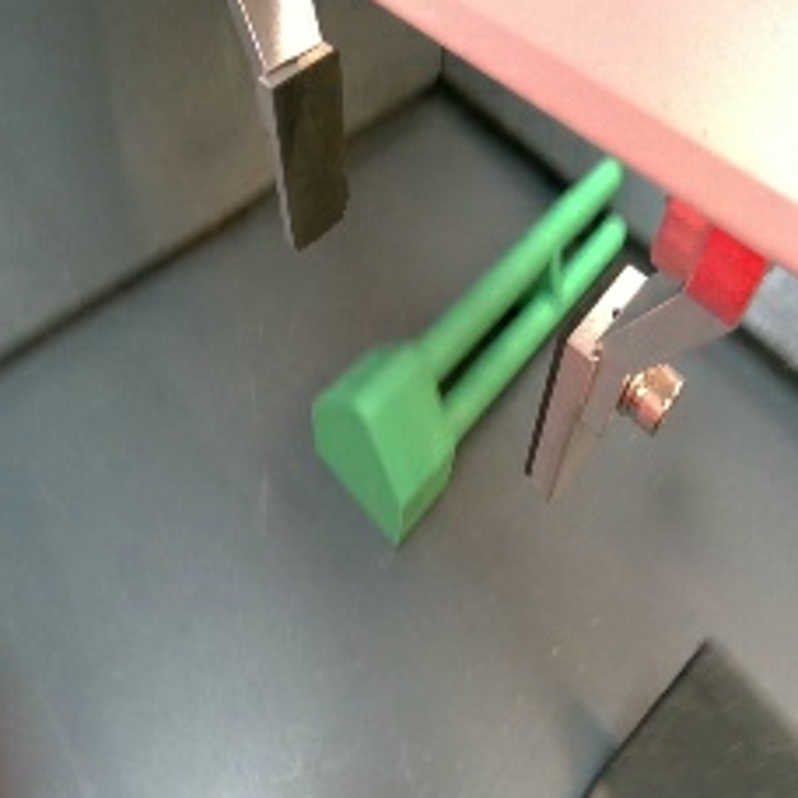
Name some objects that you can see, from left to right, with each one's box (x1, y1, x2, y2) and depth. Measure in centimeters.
1. green plastic object: [312, 161, 626, 542], 15.8 cm
2. red object: [651, 200, 766, 326], 8.7 cm

